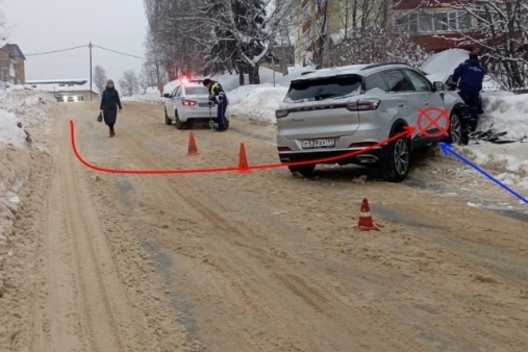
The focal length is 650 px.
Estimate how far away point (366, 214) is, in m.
7.20
